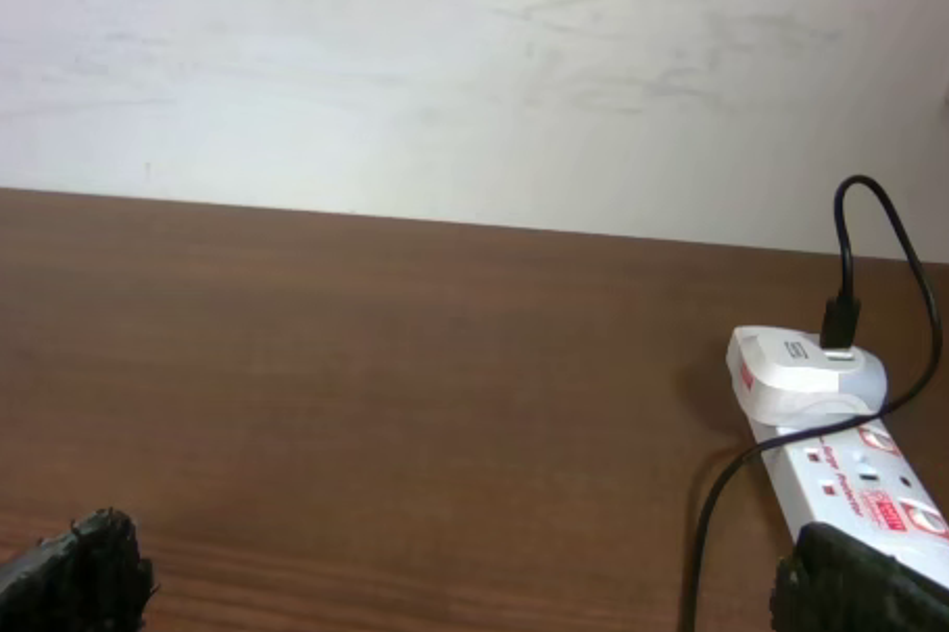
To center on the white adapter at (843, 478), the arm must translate right.
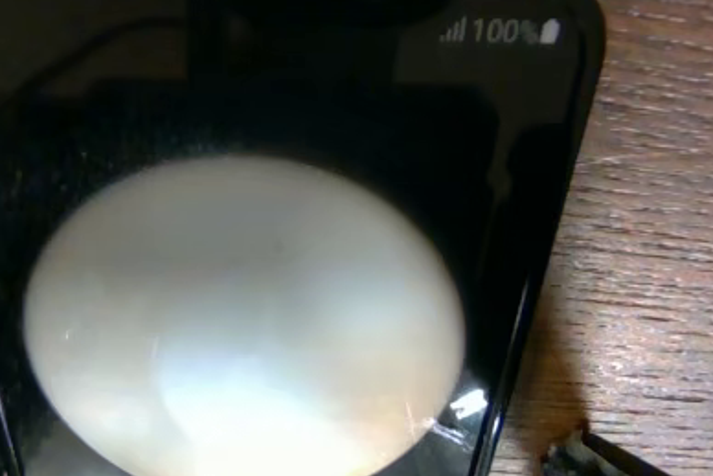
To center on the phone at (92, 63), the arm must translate left.
